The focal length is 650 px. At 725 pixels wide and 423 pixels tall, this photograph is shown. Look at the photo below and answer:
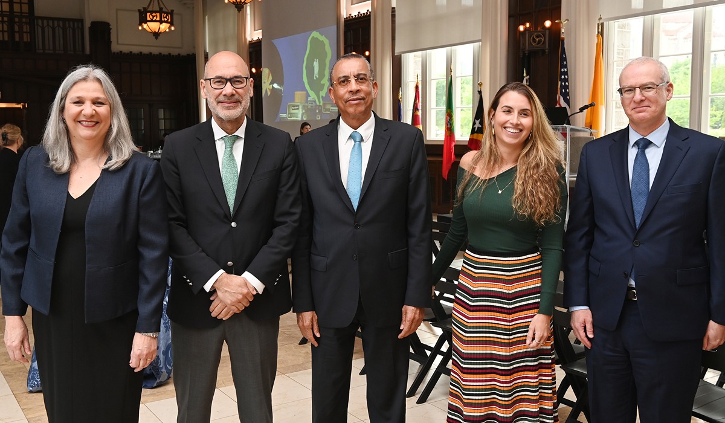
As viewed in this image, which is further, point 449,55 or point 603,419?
point 449,55

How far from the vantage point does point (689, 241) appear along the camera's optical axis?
2.27 m

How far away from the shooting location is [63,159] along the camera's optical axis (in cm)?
227

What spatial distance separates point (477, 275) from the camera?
2.59 m

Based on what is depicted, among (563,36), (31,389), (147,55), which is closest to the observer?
(31,389)

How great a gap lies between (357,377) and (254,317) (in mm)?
1917

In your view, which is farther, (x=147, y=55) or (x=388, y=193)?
(x=147, y=55)

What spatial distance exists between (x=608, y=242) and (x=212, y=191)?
1.51 m

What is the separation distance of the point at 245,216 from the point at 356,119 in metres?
0.61

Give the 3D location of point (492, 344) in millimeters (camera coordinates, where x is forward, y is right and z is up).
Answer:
(2561, 514, -524)

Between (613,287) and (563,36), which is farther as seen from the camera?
(563,36)

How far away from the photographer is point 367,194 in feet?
8.61

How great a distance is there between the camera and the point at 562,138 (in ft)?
21.5

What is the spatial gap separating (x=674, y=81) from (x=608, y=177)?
6816mm

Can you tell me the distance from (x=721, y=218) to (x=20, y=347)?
8.31 ft

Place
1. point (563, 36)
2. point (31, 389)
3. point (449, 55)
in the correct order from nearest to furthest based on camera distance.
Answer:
point (31, 389), point (563, 36), point (449, 55)

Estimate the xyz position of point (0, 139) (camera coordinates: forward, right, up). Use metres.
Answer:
(6.78, -3.79, 0.75)

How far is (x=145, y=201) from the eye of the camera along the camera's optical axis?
2.30m

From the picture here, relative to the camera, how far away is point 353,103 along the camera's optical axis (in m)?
2.64

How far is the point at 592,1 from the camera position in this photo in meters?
8.64

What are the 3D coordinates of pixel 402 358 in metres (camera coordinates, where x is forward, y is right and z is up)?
(2.75, 0.17, -0.62)

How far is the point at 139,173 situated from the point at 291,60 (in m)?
13.2

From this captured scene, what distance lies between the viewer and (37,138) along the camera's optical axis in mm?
17406
